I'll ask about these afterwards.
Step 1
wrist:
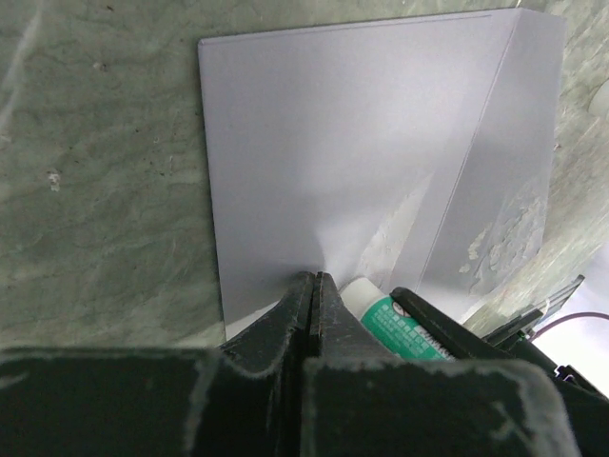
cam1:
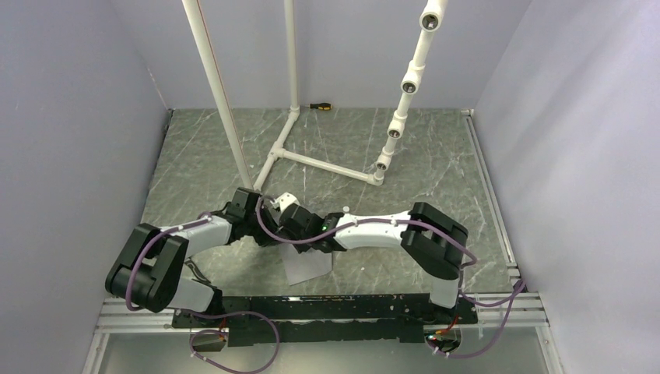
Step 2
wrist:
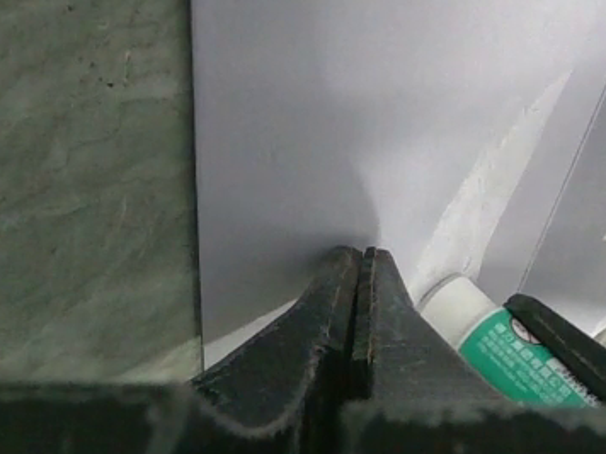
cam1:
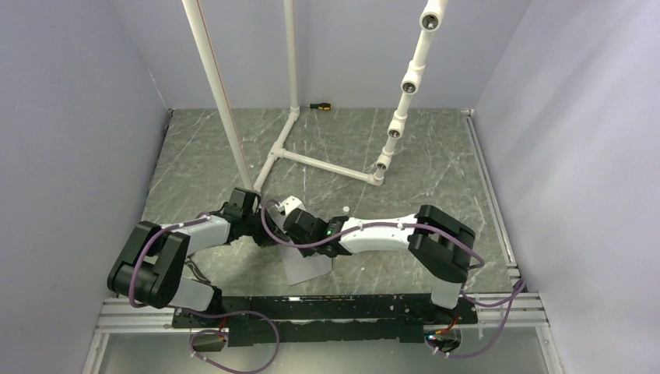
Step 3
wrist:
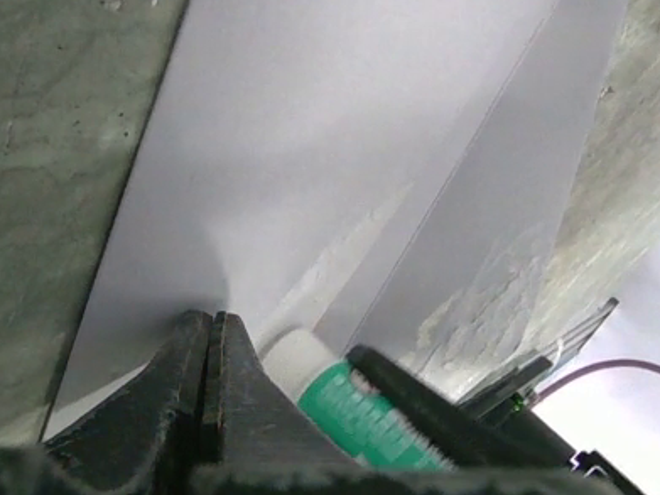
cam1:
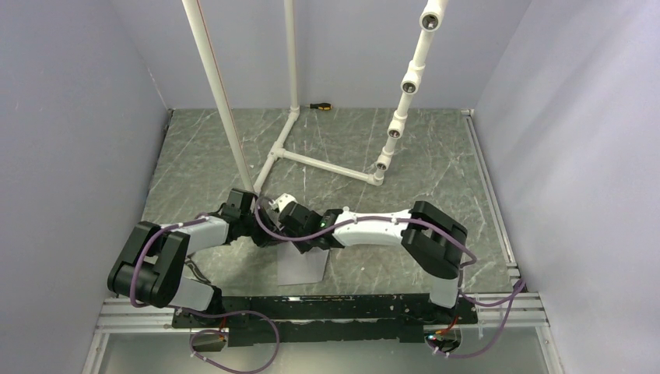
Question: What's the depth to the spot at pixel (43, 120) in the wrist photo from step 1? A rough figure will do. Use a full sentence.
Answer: The distance from the camera to the spot at pixel (43, 120) in the wrist photo from step 1 comes out to 3 in.

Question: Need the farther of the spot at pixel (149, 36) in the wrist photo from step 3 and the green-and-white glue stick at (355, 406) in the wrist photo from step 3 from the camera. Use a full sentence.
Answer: Between the spot at pixel (149, 36) in the wrist photo from step 3 and the green-and-white glue stick at (355, 406) in the wrist photo from step 3, the greater distance from the camera belongs to the green-and-white glue stick at (355, 406) in the wrist photo from step 3.

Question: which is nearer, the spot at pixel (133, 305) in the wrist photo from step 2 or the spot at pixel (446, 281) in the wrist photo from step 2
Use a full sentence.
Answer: Looking at the spot at pixel (133, 305) in the wrist photo from step 2 and the spot at pixel (446, 281) in the wrist photo from step 2, what sits nearer the lens is the spot at pixel (133, 305) in the wrist photo from step 2.

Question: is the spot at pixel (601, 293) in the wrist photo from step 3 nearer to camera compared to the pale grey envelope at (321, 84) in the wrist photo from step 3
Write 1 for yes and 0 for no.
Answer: 0

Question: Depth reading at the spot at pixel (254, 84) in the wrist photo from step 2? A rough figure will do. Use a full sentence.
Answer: The spot at pixel (254, 84) in the wrist photo from step 2 lies at roughly 4 in from the camera.

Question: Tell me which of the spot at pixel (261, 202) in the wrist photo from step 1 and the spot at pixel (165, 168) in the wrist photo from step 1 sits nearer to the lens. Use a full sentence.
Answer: Of the spot at pixel (261, 202) in the wrist photo from step 1 and the spot at pixel (165, 168) in the wrist photo from step 1, the lower depth value goes to the spot at pixel (165, 168) in the wrist photo from step 1.

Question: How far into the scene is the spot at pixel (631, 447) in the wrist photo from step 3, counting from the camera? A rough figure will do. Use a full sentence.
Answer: In camera coordinates, the spot at pixel (631, 447) in the wrist photo from step 3 has a depth of 32 in.

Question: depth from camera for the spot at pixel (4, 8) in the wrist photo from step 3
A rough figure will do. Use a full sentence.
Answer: The distance between the lens and the spot at pixel (4, 8) in the wrist photo from step 3 is 3 in.

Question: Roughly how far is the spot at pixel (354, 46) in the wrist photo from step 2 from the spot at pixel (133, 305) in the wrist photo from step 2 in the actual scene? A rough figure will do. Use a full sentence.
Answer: The actual distance between the spot at pixel (354, 46) in the wrist photo from step 2 and the spot at pixel (133, 305) in the wrist photo from step 2 is close to 2 in.

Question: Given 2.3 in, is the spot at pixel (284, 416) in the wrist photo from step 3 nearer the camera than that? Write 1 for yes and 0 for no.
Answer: 0

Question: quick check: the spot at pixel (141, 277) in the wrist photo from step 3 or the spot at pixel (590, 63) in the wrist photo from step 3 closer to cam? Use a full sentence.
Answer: When the spot at pixel (141, 277) in the wrist photo from step 3 and the spot at pixel (590, 63) in the wrist photo from step 3 are compared by distance to the camera, the closer is the spot at pixel (141, 277) in the wrist photo from step 3.

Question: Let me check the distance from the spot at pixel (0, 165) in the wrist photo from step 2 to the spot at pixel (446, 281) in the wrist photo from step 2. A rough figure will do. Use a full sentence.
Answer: The vector from the spot at pixel (0, 165) in the wrist photo from step 2 to the spot at pixel (446, 281) in the wrist photo from step 2 has a length of 5 in.

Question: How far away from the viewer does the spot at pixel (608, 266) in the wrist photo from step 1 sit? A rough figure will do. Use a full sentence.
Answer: The camera is separated from the spot at pixel (608, 266) in the wrist photo from step 1 by 26 in.

